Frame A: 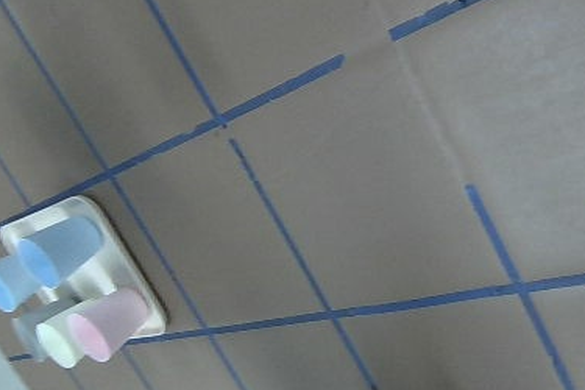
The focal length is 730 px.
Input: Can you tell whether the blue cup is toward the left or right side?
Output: left
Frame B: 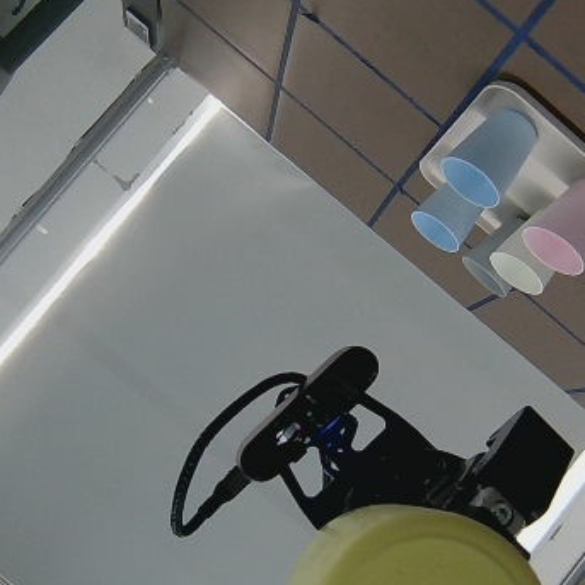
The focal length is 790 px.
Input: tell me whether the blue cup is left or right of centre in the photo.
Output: right
